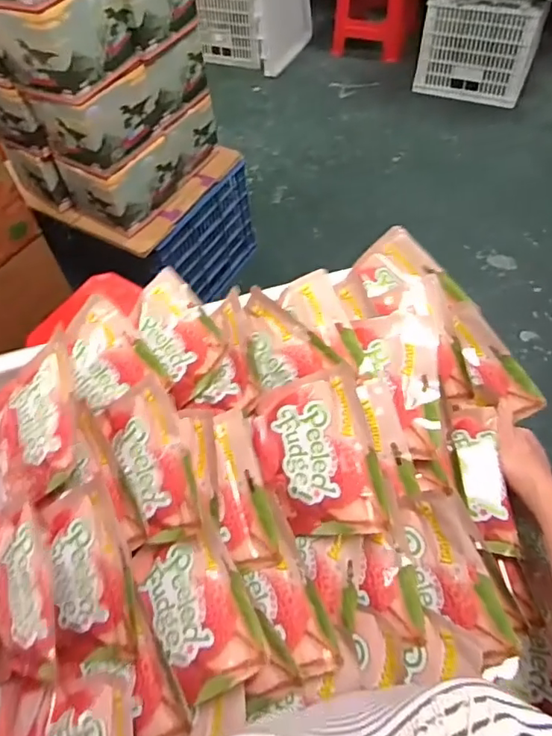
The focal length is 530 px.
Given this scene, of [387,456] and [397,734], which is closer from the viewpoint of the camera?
[397,734]

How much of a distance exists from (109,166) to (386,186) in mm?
1260

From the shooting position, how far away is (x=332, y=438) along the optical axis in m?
0.543

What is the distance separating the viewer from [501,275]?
1887mm

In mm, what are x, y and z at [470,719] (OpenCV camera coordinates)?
(99, 179, 311)

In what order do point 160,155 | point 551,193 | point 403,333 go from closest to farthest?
1. point 403,333
2. point 160,155
3. point 551,193

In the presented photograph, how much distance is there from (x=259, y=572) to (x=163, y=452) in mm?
148

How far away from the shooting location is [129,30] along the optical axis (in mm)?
1123

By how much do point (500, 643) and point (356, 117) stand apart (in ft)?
7.779

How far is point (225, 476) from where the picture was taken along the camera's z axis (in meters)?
0.572

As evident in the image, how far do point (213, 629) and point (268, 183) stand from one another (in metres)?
2.000

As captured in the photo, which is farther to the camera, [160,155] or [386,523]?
[160,155]

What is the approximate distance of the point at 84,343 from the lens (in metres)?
0.626

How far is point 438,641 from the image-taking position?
516 millimetres

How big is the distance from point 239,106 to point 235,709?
8.442ft

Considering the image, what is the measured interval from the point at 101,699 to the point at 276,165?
2088mm

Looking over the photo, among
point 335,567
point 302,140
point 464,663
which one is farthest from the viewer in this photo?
point 302,140

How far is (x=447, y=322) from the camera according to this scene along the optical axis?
2.127 feet

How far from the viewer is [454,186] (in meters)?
2.033

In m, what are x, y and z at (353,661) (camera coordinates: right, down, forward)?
(0.067, 0.259, 0.524)

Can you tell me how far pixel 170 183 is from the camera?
4.785ft

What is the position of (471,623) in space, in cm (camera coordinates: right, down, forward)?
(17.5, 22.6, 52.9)

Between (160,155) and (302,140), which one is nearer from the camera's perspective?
(160,155)
